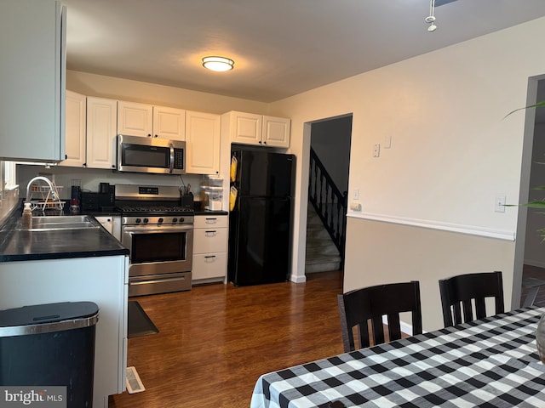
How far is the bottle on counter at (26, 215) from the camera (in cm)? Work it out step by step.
Endpoints: (28, 202), (26, 228)
Physical span: about 19.3 cm
Span in pixels = sqrt((28 - 26)^2 + (228 - 202)^2) = 26 px
Focal length: about 370 px
Depth = focal length * physical span / span in pixels = 370 * 19.3 / 26 = 274.7 cm
